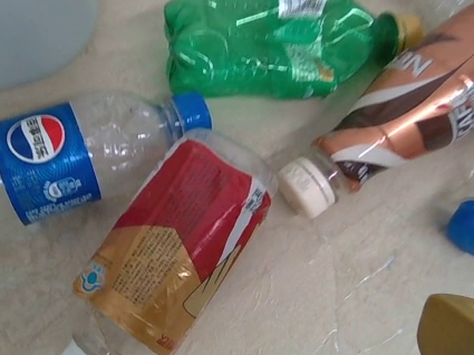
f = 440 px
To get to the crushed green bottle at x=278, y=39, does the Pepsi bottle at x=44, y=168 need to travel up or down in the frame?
Up
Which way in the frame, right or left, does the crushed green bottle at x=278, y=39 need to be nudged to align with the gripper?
Left
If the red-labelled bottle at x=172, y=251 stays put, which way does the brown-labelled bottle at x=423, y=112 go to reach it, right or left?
Left
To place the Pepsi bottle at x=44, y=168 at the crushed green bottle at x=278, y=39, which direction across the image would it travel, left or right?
Right
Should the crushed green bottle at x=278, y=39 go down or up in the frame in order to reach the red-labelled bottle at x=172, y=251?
Down
